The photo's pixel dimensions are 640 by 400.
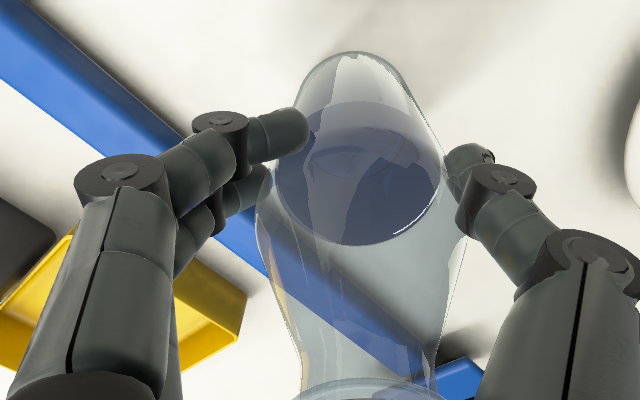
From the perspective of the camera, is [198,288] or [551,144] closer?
[551,144]

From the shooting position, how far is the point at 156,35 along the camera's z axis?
21.8 centimetres

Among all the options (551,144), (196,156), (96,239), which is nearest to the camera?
(96,239)

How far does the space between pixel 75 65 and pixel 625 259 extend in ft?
0.870

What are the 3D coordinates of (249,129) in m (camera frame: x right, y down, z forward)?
(-0.021, -0.021, 0.102)

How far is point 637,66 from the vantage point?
0.723 feet

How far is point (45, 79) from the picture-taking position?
0.672 feet

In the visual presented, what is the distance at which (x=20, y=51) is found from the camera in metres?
0.197

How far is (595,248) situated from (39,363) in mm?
102

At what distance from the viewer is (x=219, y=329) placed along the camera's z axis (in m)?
0.344

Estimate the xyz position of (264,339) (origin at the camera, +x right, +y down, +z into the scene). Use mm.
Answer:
(-62, 156, 391)

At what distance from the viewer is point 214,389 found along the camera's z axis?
455mm

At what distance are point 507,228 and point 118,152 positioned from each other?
232mm

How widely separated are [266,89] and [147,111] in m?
0.081

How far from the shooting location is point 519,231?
88 millimetres

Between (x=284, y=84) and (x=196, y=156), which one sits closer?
(x=196, y=156)

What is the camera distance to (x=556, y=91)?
0.756ft

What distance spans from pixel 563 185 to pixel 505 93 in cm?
9.6

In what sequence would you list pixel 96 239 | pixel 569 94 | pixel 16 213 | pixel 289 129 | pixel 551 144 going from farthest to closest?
1. pixel 16 213
2. pixel 551 144
3. pixel 569 94
4. pixel 289 129
5. pixel 96 239

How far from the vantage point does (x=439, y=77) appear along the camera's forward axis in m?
0.227

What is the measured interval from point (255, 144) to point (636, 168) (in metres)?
0.250

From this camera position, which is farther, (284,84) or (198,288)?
(198,288)

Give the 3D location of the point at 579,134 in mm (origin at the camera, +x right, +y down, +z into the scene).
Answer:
(182, -46, 247)
